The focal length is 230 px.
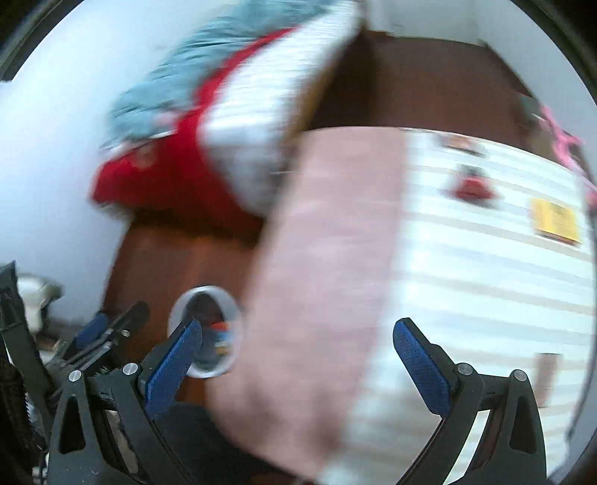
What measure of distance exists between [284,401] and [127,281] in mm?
1469

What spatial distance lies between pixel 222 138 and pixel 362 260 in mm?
404

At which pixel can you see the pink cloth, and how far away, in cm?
[328, 261], 28.3 cm

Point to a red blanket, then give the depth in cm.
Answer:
[157,179], 65.6 cm

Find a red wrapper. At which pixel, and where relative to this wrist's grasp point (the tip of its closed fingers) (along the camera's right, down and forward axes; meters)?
(472, 188), offset (0.215, -0.116, 0.084)

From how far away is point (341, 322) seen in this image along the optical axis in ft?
0.823

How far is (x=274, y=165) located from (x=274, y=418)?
0.450m

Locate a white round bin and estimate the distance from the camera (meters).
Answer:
[228, 302], 0.514 meters

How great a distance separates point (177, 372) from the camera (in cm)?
7.7

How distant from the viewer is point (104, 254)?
1.217m

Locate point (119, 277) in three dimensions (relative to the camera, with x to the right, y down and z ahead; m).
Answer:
(-1.264, 0.172, 1.280)

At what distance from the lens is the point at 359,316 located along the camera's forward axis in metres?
0.245

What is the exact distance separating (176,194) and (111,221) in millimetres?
1050

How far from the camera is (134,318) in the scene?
175 millimetres

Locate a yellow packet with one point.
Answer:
(556, 220)

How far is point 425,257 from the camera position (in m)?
0.237

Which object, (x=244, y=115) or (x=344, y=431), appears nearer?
(x=344, y=431)

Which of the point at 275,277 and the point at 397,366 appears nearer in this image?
the point at 397,366

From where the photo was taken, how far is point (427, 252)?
9.40 inches

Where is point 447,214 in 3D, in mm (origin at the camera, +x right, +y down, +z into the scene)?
(189, -49, 242)

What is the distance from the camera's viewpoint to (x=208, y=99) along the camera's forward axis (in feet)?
1.845

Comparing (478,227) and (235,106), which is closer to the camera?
(478,227)
